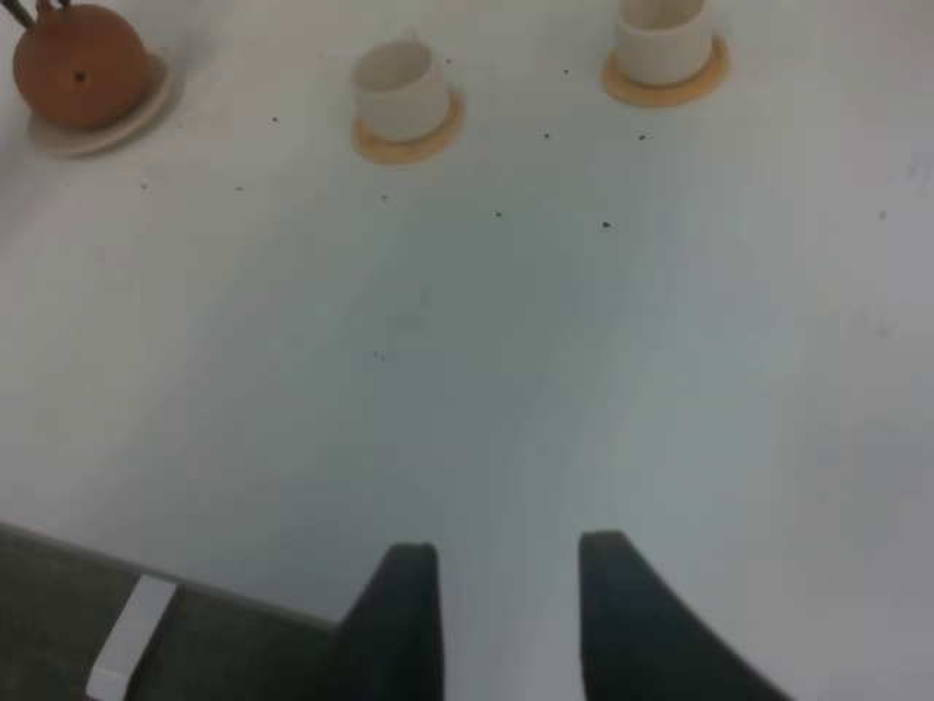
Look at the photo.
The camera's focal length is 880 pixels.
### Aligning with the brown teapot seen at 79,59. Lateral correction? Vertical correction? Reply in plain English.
Before approaching the brown teapot seen at 79,59, the arm must first move 194 millimeters to the left and 42 millimeters up.

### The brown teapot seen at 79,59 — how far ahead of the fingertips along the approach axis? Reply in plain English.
The fingertips would draw level with the brown teapot seen at 79,59 after a forward move of 366 millimeters.

